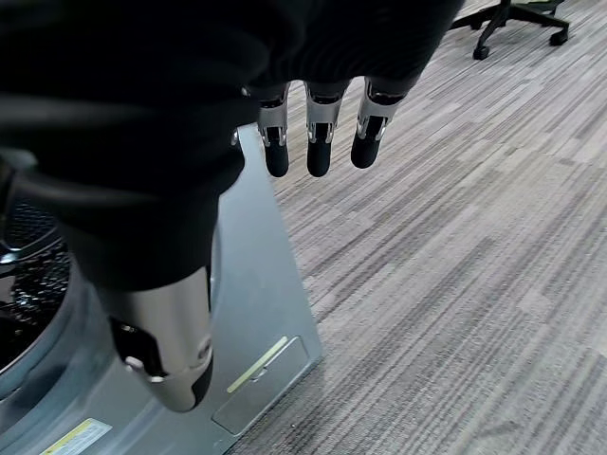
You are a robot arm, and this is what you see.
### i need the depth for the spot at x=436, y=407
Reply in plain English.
The camera sees the spot at x=436, y=407 at a depth of 40.6 cm.

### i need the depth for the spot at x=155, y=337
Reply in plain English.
The camera sees the spot at x=155, y=337 at a depth of 7.8 cm.

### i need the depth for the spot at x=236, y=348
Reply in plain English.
The camera sees the spot at x=236, y=348 at a depth of 32.8 cm.

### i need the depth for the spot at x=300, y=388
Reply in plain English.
The camera sees the spot at x=300, y=388 at a depth of 45.6 cm.

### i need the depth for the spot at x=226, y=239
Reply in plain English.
The camera sees the spot at x=226, y=239 at a depth of 26.2 cm.

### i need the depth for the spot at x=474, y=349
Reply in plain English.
The camera sees the spot at x=474, y=349 at a depth of 44.8 cm.

